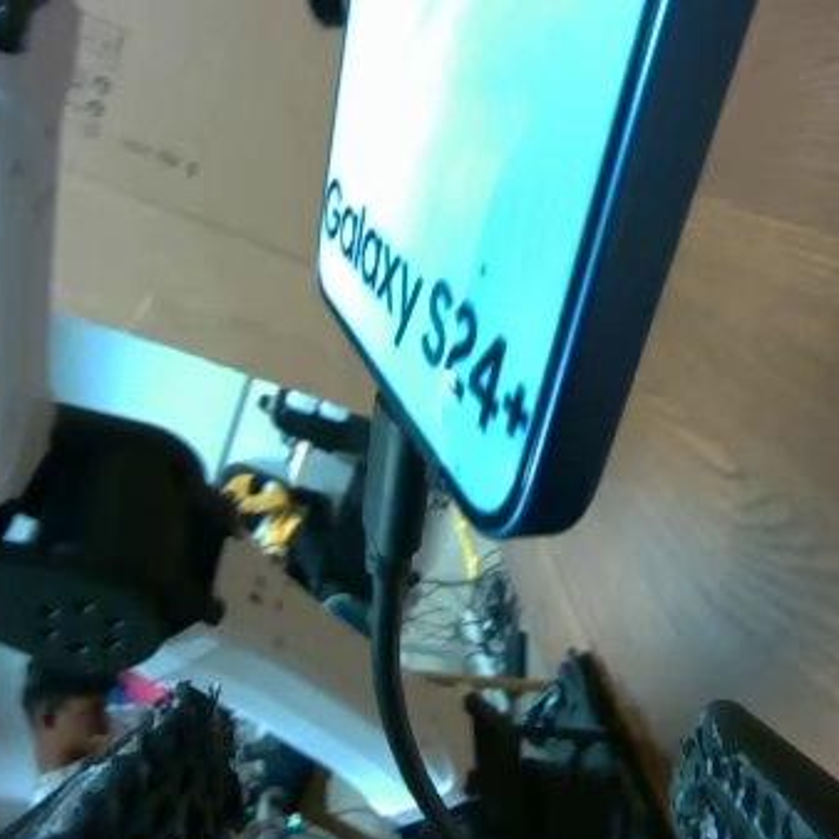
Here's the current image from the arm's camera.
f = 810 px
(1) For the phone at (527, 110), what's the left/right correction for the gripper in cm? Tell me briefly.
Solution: For the phone: 0.5 centimeters to the right.
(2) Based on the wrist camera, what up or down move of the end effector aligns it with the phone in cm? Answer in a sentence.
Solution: Nudge it 6.8 centimeters up.
